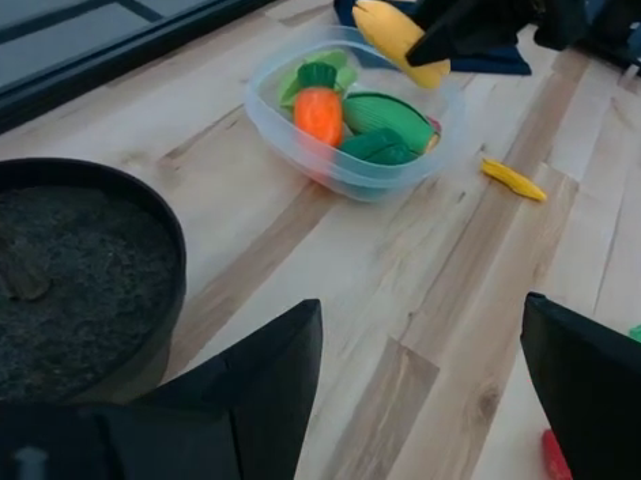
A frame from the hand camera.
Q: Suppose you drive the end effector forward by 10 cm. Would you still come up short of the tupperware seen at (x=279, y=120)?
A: yes
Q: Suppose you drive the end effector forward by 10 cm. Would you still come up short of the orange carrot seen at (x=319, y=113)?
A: yes
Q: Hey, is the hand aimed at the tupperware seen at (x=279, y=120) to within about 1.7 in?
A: no
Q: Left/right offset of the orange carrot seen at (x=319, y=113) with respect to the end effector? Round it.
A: left by 6 cm
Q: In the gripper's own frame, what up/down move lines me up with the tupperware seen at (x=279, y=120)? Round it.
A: up by 3 cm
